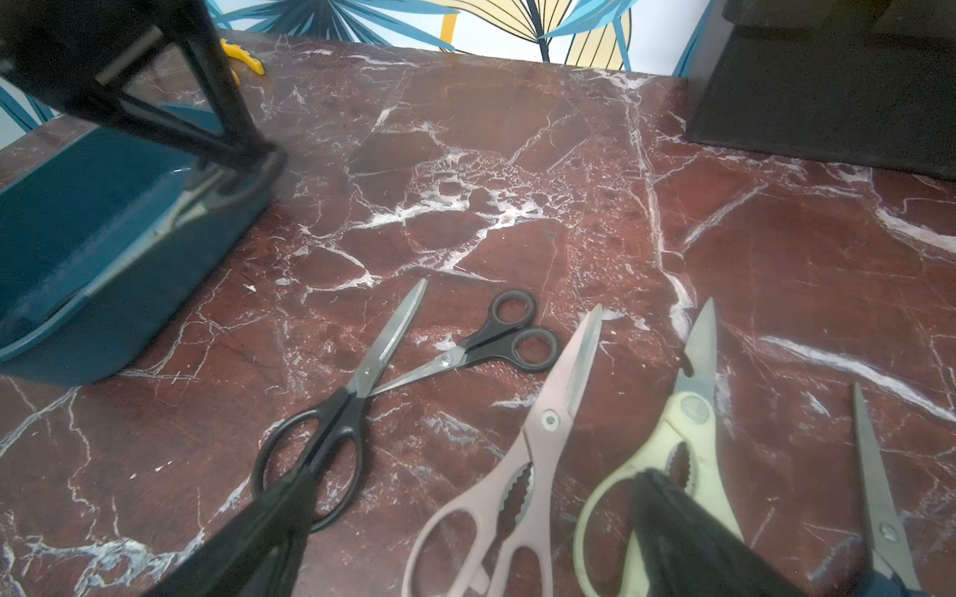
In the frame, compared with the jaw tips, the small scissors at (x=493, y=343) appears higher.
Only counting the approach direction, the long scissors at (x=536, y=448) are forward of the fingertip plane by 7.7 cm.
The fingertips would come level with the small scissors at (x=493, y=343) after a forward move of 13.5 cm.
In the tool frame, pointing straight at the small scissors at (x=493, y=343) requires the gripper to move down.
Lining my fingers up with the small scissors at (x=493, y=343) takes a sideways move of 1.5 cm to the right.
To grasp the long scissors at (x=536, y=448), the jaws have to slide right.
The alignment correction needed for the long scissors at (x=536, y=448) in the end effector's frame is 3.8 cm to the right and 7.7 cm down.
